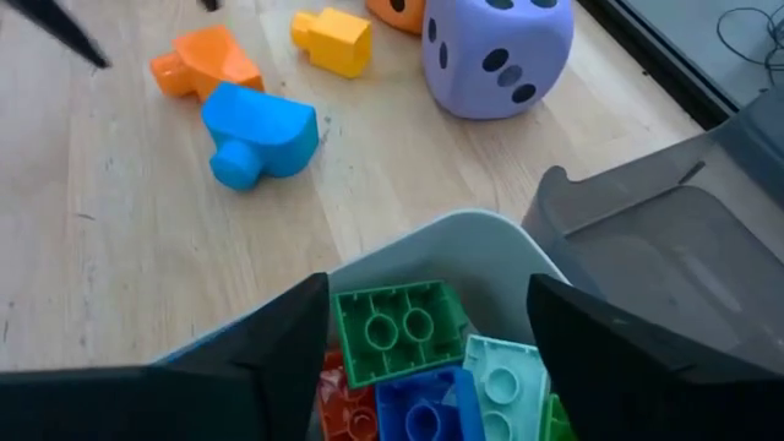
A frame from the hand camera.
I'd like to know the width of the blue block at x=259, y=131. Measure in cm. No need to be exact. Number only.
6
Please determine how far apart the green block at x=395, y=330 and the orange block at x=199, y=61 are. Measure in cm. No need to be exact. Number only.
22
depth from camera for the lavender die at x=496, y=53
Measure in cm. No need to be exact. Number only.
24
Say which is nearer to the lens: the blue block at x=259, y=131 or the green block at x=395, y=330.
green block
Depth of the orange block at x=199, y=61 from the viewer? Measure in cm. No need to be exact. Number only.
25
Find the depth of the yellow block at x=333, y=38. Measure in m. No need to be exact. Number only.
0.28
